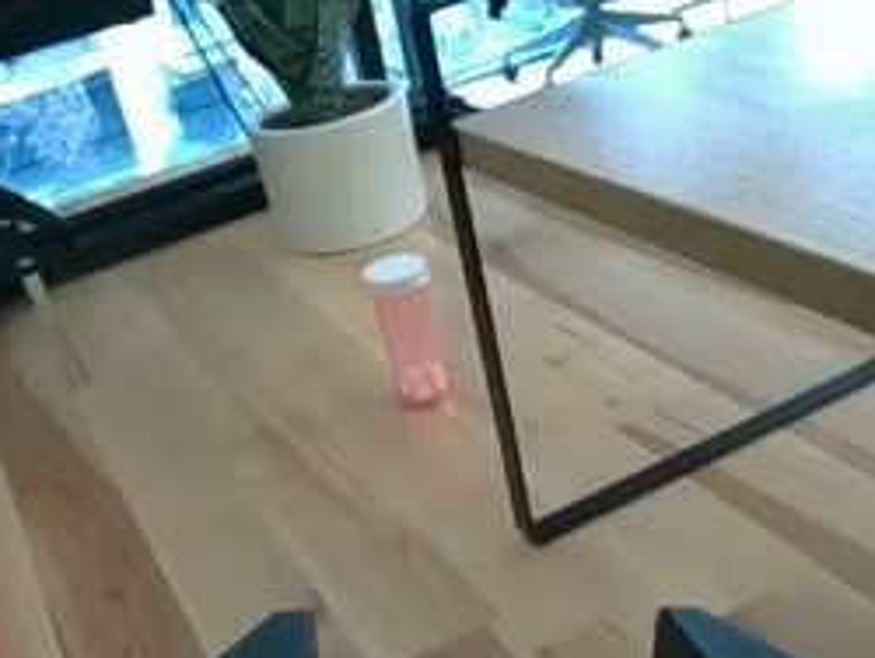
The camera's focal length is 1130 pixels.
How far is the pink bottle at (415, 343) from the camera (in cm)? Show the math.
Physical size ≈ 6.6 cm
Edges: (391, 255), (433, 404)
Size in the image = √((433 - 391)² + (404 - 255)²) = 155 px
Distance from the camera = focal length · physical size / size in the image = 1130 · 6.6 / 155 = 48.1 cm
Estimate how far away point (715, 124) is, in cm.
27.2
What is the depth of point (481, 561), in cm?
38.8
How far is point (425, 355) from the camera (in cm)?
48.5
